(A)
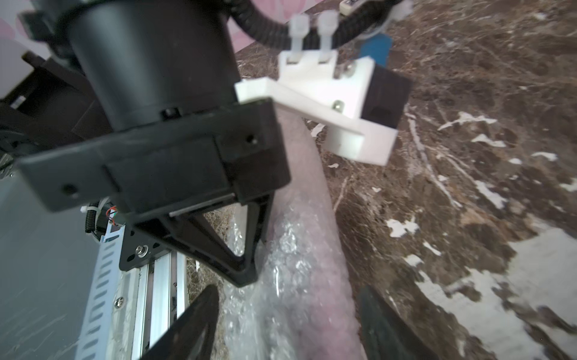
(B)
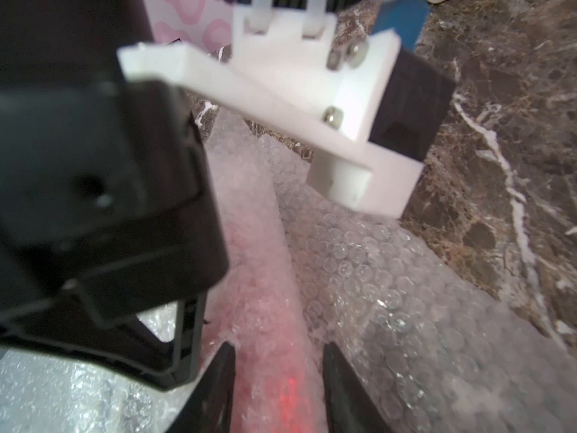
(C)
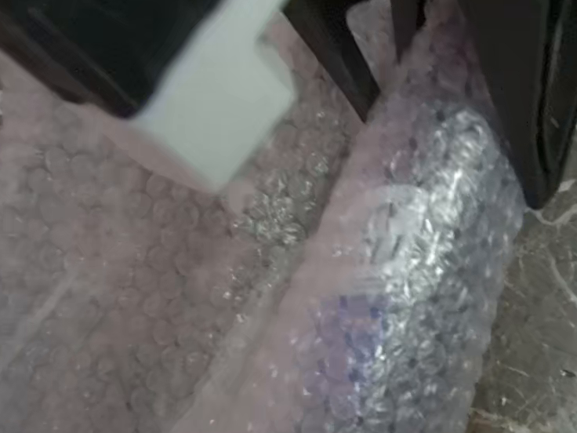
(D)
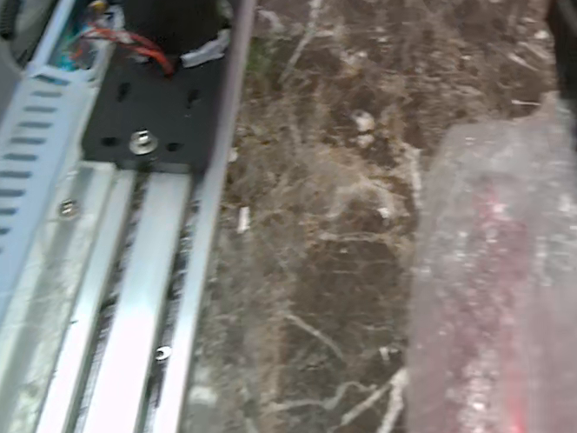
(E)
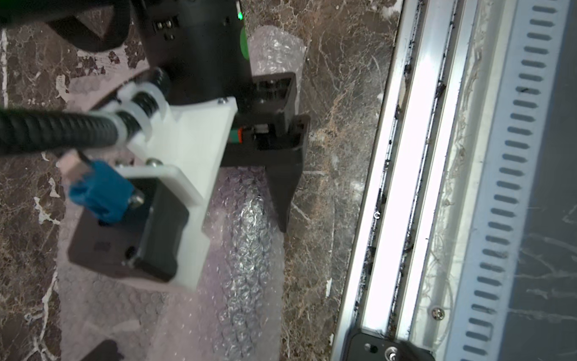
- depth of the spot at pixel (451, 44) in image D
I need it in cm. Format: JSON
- {"answer_cm": 40.1}
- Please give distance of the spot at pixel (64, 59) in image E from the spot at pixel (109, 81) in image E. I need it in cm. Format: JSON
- {"answer_cm": 5.8}
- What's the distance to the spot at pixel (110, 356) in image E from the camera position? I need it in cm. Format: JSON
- {"answer_cm": 7.8}
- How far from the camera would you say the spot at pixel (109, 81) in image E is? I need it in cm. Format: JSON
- {"answer_cm": 27.6}
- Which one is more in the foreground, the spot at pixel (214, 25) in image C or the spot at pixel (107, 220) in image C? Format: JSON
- {"answer": "spot at pixel (214, 25) in image C"}
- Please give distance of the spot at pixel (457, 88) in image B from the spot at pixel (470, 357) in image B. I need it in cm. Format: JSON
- {"answer_cm": 19.0}
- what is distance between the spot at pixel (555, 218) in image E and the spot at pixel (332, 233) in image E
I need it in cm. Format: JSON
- {"answer_cm": 17.8}
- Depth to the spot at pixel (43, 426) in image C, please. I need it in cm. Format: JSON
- {"answer_cm": 24.9}
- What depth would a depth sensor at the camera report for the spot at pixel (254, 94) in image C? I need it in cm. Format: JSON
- {"answer_cm": 10.2}
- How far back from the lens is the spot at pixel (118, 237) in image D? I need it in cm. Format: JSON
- {"answer_cm": 33.0}
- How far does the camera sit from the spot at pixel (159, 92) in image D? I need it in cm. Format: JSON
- {"answer_cm": 36.5}
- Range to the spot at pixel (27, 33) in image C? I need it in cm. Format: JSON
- {"answer_cm": 8.1}
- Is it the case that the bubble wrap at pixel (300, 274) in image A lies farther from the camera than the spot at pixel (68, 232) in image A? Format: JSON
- {"answer": false}
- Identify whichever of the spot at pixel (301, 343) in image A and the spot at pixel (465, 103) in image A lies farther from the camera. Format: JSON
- {"answer": "spot at pixel (465, 103) in image A"}
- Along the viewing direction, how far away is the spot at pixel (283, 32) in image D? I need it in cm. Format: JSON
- {"answer_cm": 40.7}
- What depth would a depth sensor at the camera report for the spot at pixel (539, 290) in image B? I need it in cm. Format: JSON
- {"answer_cm": 13.2}
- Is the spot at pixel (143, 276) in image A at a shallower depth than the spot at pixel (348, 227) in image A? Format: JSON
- {"answer": false}
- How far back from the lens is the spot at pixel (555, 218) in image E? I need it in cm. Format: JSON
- {"answer_cm": 25.9}
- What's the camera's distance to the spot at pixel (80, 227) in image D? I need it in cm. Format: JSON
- {"answer_cm": 32.9}
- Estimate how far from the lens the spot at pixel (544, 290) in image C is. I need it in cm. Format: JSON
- {"answer_cm": 18.5}
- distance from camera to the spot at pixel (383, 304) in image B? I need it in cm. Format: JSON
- {"answer_cm": 14.6}
